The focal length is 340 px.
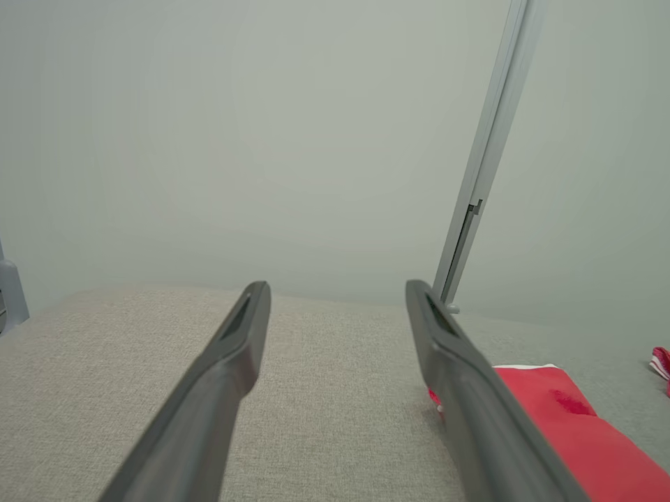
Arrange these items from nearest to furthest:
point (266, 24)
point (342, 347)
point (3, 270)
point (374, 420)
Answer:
point (374, 420), point (342, 347), point (266, 24), point (3, 270)

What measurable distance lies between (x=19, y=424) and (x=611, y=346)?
2.312ft

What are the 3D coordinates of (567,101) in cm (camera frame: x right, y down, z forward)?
(47.3, -30.6, 67.9)

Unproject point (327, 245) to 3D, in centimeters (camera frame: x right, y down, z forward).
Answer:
(-1.6, -1.3, 76.9)

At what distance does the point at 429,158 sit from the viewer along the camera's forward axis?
2.325 ft

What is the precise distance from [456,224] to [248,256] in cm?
47.2

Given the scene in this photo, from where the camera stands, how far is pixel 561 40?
64.0cm

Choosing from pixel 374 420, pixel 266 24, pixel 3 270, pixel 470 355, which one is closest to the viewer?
pixel 470 355

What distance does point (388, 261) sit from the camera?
0.788m

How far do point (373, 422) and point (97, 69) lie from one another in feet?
2.464

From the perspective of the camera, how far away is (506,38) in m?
0.635

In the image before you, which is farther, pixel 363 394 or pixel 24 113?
pixel 24 113

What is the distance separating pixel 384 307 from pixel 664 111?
75.1 cm

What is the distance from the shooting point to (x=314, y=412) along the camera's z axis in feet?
0.968

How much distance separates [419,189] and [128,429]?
2.105 ft

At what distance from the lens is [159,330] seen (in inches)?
15.35

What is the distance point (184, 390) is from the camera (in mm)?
67

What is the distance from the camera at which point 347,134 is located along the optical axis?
687 millimetres

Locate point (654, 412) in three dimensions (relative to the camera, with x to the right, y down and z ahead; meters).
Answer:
(0.352, 0.178, 0.343)

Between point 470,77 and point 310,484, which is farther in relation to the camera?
point 470,77

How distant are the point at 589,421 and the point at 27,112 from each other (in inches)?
38.49

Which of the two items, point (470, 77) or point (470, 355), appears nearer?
point (470, 355)

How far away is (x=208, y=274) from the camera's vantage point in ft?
2.577
